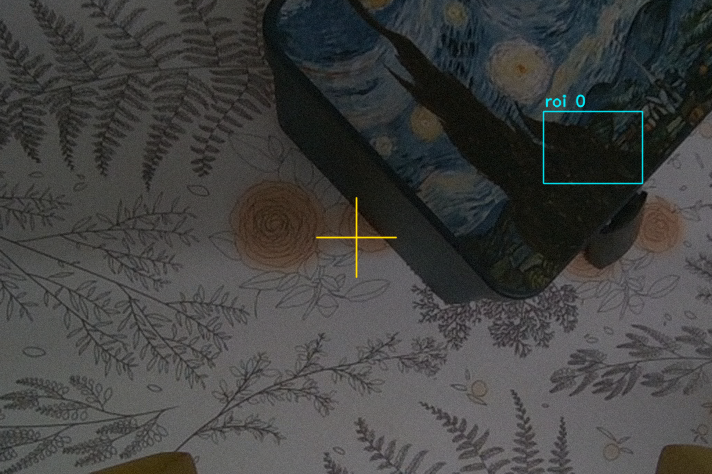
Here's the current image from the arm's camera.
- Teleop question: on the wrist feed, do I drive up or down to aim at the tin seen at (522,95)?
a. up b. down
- a
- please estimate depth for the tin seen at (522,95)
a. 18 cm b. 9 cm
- a
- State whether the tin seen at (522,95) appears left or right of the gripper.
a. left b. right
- b
